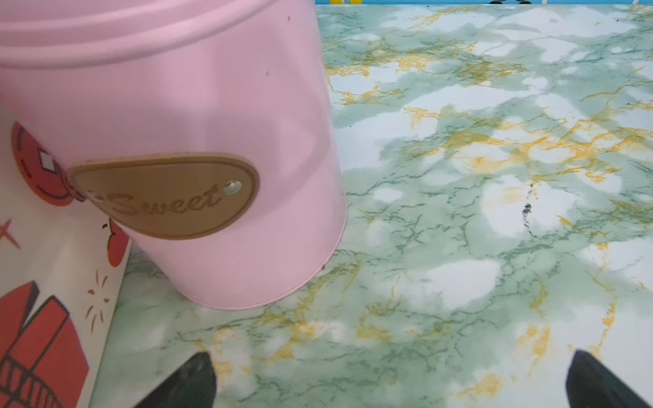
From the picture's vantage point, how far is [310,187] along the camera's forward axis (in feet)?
0.523

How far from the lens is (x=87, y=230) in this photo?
185 millimetres

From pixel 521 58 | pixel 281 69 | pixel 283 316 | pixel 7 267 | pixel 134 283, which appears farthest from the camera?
pixel 521 58

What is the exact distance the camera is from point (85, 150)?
11.5cm

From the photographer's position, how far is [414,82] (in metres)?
0.284

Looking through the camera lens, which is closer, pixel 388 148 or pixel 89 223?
pixel 89 223

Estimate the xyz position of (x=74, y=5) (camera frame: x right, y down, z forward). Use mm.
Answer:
(-52, -39, 82)

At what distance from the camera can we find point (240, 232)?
0.149m

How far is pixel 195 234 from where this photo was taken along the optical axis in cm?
14.4

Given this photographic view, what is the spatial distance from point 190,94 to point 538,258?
182 mm

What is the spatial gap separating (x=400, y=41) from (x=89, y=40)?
11.29 inches

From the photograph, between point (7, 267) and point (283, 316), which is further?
point (283, 316)

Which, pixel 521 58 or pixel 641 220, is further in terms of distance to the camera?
pixel 521 58

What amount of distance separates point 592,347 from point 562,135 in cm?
13.7

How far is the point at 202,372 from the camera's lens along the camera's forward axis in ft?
0.339

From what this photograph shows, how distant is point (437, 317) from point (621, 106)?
0.705 feet

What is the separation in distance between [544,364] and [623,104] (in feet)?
0.668

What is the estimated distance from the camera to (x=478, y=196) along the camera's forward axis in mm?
213

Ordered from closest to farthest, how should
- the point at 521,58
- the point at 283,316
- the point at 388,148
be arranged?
the point at 283,316
the point at 388,148
the point at 521,58

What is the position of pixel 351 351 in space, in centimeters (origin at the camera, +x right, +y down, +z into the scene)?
(1.4, 6.4, 17.8)

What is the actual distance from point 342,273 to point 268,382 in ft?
0.189

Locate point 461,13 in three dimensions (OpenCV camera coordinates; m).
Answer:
(0.140, -0.184, 0.337)

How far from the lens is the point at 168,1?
85 mm
